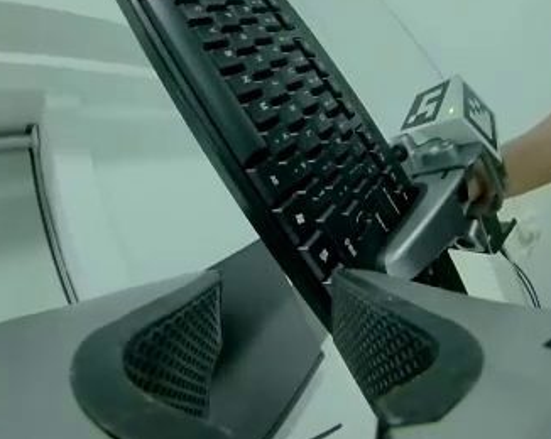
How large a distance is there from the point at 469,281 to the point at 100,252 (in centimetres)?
113.0

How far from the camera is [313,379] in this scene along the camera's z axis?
0.802m

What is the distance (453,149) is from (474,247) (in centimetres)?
8.6

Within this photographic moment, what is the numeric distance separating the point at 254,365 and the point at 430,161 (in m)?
0.528

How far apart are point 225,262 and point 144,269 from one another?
0.262m

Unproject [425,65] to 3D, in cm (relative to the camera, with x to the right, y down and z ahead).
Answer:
(69.3, -66.8, 91.4)

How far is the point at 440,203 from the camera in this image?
0.160 m

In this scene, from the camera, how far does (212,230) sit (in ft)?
2.924

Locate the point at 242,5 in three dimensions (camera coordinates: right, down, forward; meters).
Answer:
(-0.021, -0.128, 0.119)

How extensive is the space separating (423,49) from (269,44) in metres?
1.213

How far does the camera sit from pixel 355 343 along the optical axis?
0.114 m

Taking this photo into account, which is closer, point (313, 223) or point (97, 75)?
point (313, 223)

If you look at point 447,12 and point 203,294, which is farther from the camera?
point 447,12

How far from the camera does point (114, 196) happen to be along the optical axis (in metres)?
0.664

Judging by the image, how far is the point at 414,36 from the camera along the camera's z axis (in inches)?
34.98

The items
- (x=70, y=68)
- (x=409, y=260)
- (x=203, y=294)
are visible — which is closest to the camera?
(x=203, y=294)

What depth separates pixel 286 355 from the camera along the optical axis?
627mm

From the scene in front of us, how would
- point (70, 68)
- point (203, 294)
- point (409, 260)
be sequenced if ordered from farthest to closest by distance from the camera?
point (70, 68)
point (409, 260)
point (203, 294)

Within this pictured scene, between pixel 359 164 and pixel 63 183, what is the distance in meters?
0.728

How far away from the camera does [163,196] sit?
31.16 inches

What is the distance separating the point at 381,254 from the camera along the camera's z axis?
0.156m

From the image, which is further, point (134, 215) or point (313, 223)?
point (134, 215)

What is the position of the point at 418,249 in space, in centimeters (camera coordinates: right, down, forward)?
(9.0, 2.2, 15.4)
